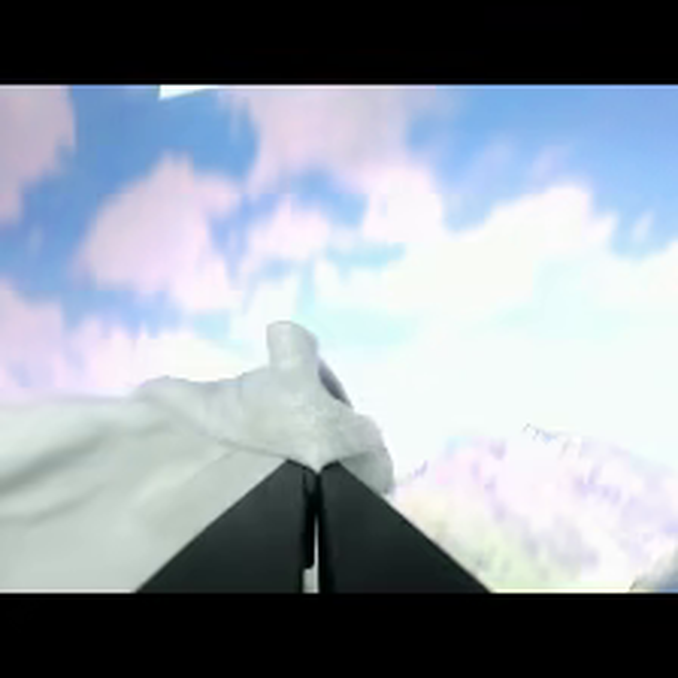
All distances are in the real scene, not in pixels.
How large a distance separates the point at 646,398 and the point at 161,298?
46.0cm

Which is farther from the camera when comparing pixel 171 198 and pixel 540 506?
pixel 171 198

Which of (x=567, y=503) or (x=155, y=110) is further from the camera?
(x=155, y=110)

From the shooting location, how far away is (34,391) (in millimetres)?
714

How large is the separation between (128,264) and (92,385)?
14.5 centimetres

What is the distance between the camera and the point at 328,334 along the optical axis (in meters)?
0.649

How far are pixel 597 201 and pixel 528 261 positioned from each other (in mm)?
85

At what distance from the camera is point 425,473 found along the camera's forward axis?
0.567 meters

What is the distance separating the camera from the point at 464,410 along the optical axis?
581mm

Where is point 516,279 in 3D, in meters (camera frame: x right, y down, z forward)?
(0.194, -0.085, 0.608)

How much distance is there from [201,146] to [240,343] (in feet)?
0.885

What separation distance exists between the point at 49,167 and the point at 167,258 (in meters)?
0.244

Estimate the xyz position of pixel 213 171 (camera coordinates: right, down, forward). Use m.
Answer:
(-0.090, -0.229, 0.773)

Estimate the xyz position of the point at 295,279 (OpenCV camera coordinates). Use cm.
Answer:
(0.1, -9.5, 68.4)

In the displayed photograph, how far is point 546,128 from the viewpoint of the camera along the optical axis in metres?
0.661

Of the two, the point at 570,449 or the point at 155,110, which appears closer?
the point at 570,449

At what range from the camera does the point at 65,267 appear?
2.558 ft

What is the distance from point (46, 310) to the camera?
75.9cm

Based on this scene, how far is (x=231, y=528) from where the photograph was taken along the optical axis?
119 mm

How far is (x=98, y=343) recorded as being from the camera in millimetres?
719

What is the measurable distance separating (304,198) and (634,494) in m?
0.416
